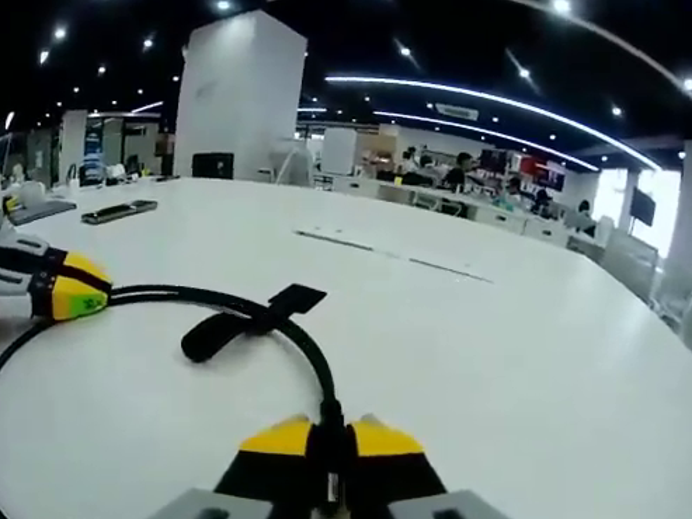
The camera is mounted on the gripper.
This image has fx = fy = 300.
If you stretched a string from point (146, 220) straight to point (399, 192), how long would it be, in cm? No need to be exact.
Approximately 239 centimeters
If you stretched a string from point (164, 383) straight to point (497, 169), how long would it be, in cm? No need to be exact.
Approximately 520 centimeters
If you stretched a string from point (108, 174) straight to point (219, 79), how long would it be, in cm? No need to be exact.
Approximately 212 centimeters
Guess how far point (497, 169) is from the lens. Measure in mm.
Approximately 4321 millimeters
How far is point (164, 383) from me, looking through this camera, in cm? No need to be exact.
Approximately 13 centimeters
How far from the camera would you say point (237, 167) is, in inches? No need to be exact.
Approximately 105 inches
